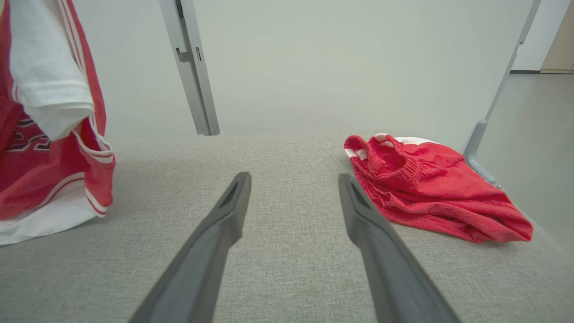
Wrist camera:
Q1. What's the distance to pixel (144, 55) from the camera position? Give it in mm. A rough figure will do. Say it as you would aloud.
A1. Six hundred eight millimetres

Q2. Relative to the camera, is pixel (408, 216) nearer than pixel (69, 58)? (Y/N)
A2. N

Q3. Can you measure pixel (496, 83) to the pale partition wall seen at (336, 63)? Give it in mm. A rough figure will do. Say it as you would aloud.
A3. Five hundred fifty-six millimetres

Q4. How much distance separates the camera from the pale partition wall seen at (336, 63)? Give it in mm. A rough figure will do. Say it as you would aloud.
A4. Six hundred fifty-seven millimetres

Q5. Can you estimate how far pixel (133, 176) is from pixel (422, 98)? Give it in mm. A rough figure will do. Say it as you would aloud.
A5. Eight hundred twenty-three millimetres

Q6. What's the distance between pixel (408, 216) and pixel (69, 58)? Give it in mm. A rough figure will do. Say it as you would aloud.
A6. Three hundred thirty-seven millimetres

